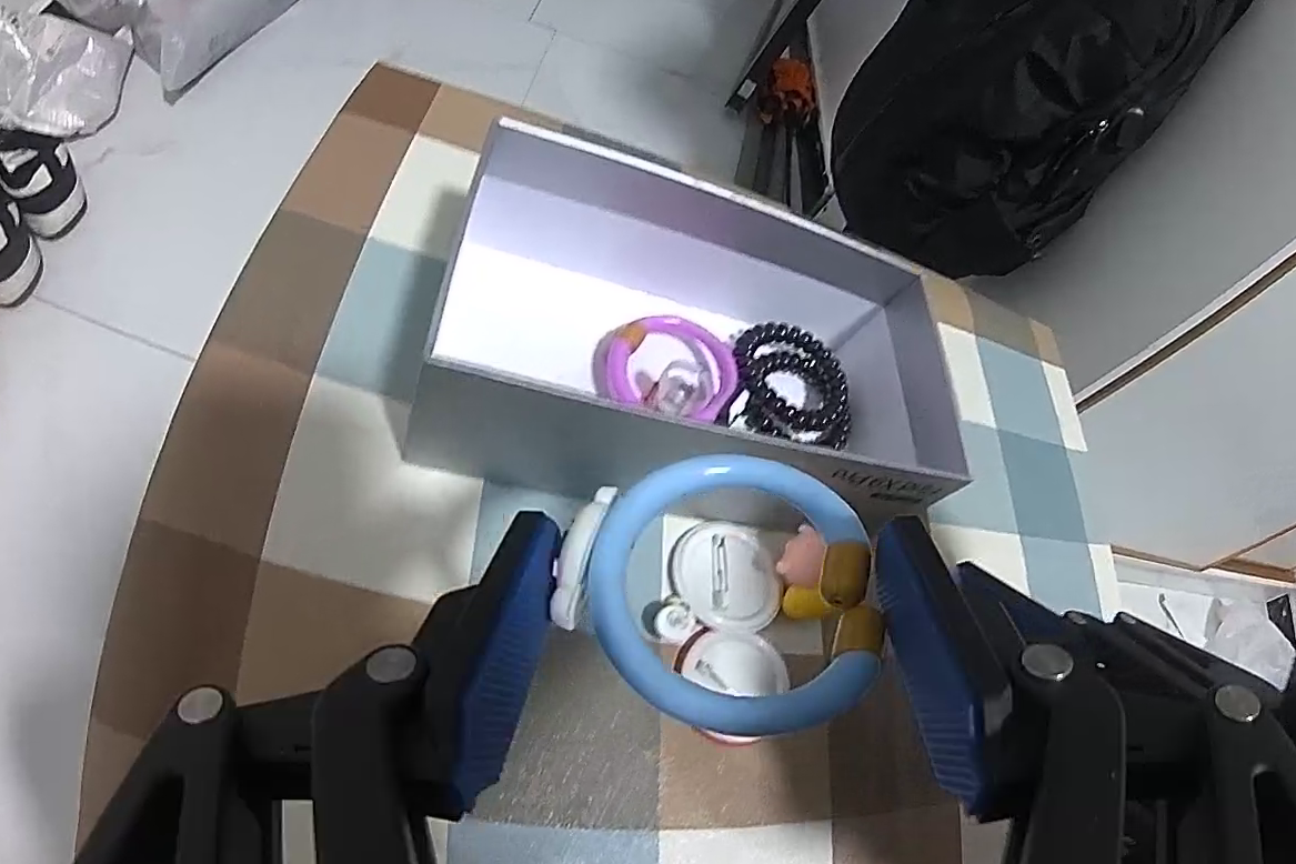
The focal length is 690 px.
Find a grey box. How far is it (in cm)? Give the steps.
Location: (578, 235)
Endpoints: (443, 286), (955, 410)
Size in the image = √((955 - 443)² + (410 - 286)²) = 527 px
Real size ≈ 19.5 cm
Distance from the camera = focal length · real size / size in the image = 690 · 19.5 / 527 = 25.5 cm
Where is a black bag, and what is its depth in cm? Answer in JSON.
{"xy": [1015, 80], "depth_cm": 45.9}
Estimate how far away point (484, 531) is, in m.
0.20
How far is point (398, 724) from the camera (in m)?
0.07
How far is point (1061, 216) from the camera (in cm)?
51.9
